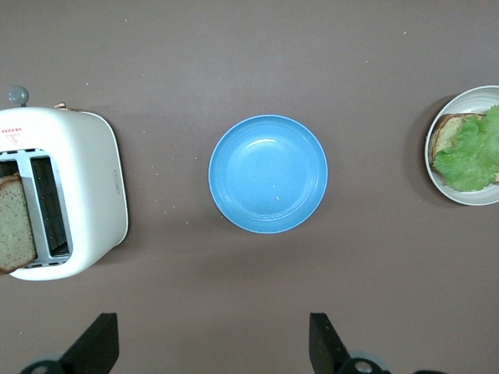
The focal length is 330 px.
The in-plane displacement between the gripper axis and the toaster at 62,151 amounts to 8 inches to the left and 4 inches up.
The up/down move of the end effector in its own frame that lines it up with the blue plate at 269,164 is 3 inches up.
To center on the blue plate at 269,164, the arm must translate right.
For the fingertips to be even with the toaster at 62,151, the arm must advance 9 inches.
